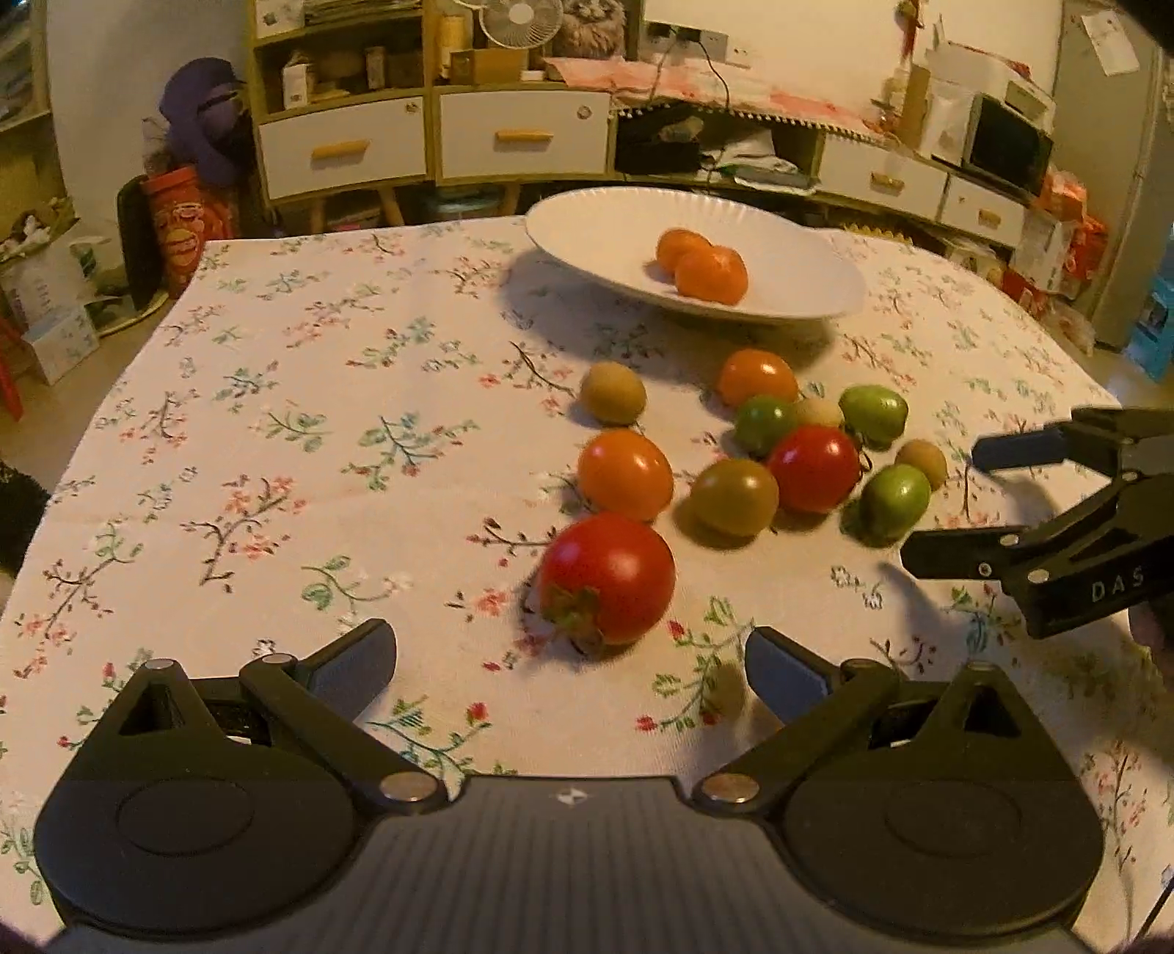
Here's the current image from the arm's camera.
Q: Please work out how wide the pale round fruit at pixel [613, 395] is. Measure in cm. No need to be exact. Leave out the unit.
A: 3
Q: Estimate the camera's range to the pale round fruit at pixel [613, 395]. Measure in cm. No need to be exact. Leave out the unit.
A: 22
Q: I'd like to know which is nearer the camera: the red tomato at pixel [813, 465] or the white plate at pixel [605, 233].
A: red tomato
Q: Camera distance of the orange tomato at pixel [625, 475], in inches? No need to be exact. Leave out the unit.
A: 7
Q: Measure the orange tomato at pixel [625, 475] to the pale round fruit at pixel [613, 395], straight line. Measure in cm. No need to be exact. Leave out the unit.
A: 5
